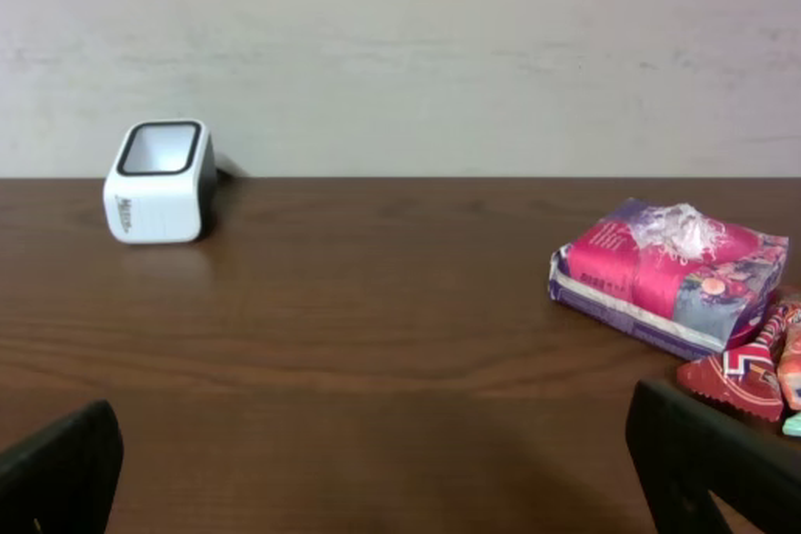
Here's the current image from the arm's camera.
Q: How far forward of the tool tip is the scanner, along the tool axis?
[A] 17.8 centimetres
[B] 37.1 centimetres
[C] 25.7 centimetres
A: [B]
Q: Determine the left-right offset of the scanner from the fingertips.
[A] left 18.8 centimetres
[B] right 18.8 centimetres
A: [A]
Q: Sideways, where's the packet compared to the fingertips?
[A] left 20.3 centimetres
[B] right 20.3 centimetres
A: [B]
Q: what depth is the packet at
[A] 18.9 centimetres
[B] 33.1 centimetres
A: [B]
